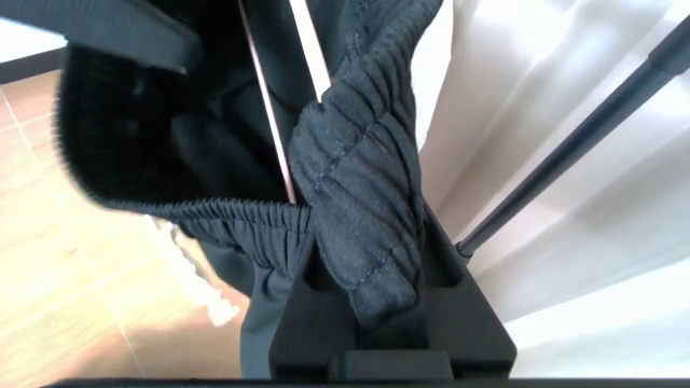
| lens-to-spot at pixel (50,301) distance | 112 centimetres. |
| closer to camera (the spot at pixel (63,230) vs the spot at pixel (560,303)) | The spot at pixel (560,303). |
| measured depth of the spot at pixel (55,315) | 110 centimetres. |
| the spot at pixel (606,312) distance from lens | 66 centimetres. |
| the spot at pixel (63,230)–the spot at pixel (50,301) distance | 26 centimetres. |
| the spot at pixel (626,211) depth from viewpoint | 52 centimetres. |
